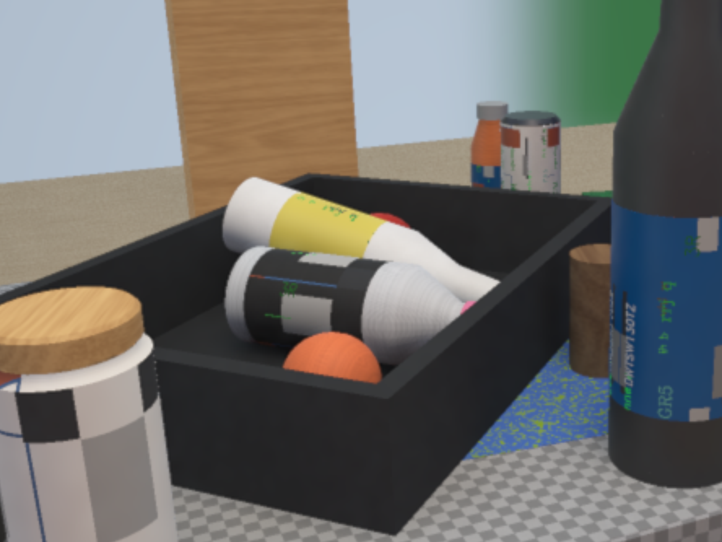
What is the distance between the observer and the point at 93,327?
406 millimetres

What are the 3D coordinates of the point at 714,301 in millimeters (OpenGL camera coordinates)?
(177, -16, -483)

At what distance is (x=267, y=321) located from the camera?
2.300 ft

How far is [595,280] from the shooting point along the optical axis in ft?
2.078

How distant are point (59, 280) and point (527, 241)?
372 millimetres

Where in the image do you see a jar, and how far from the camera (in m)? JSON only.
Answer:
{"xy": [80, 464], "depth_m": 0.413}

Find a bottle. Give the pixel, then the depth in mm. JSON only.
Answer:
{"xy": [337, 300], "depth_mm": 671}

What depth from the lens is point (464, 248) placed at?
0.875m

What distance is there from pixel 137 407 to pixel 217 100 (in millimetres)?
2197

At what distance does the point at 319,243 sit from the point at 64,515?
1.170 ft

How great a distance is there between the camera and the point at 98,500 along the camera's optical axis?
16.53 inches

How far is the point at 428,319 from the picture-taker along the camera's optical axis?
65.4cm

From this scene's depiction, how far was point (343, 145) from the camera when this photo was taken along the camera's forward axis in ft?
8.761

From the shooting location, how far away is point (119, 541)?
1.407 ft

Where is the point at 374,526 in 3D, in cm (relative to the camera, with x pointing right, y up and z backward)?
(0.7, -12.7, -50.6)
